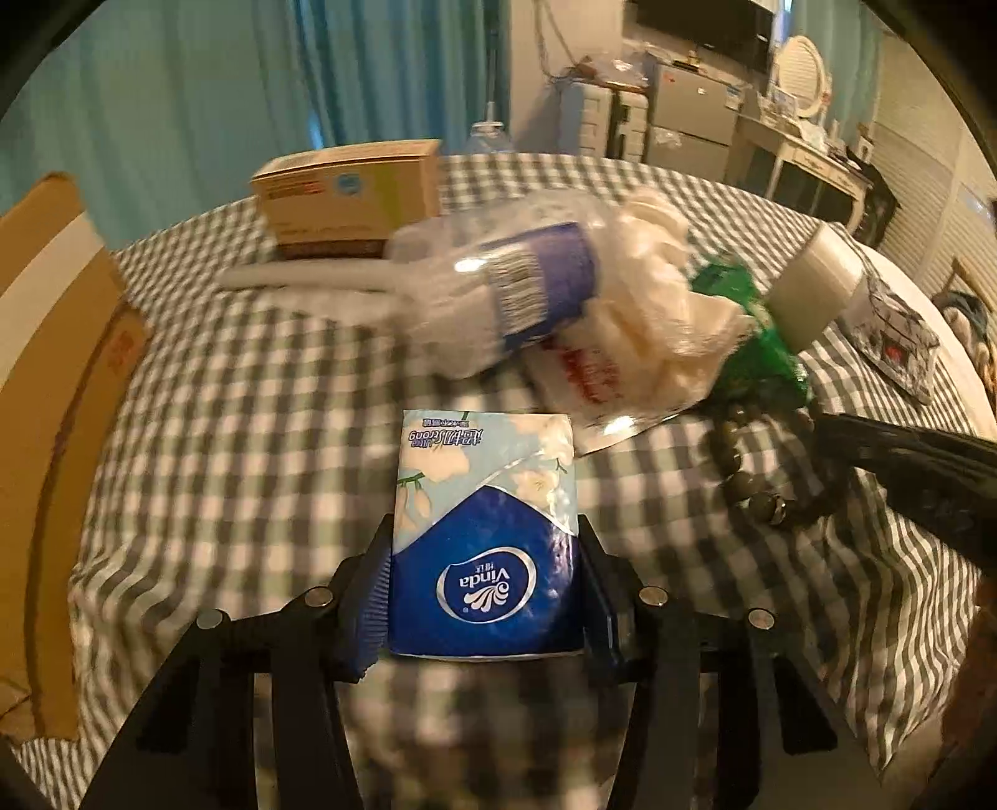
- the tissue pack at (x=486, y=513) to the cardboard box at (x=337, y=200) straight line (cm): 17.3
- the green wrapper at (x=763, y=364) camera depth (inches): 4.7
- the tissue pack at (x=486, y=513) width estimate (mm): 49
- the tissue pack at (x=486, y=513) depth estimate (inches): 4.0
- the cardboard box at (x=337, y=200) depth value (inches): 6.5
